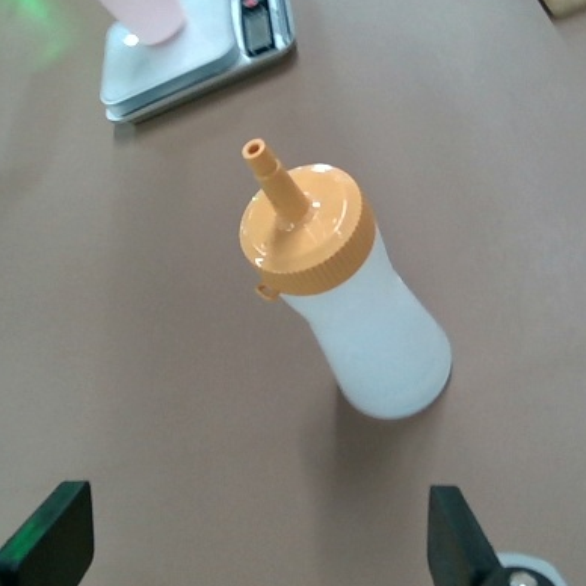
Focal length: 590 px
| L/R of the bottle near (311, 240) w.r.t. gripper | Right |
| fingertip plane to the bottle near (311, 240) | 6.3 cm |
